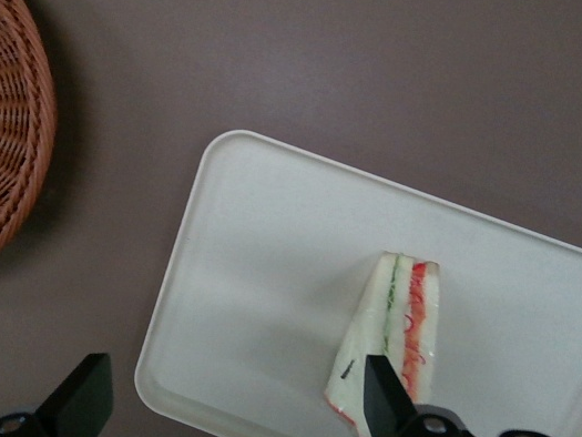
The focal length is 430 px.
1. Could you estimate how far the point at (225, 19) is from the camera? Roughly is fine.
35 cm
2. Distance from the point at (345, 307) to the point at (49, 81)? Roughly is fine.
29 cm
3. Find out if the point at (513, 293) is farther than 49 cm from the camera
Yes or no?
no
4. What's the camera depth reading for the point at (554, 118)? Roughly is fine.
35 cm
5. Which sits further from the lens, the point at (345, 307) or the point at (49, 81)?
the point at (345, 307)
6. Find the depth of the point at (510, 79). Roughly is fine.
34 cm
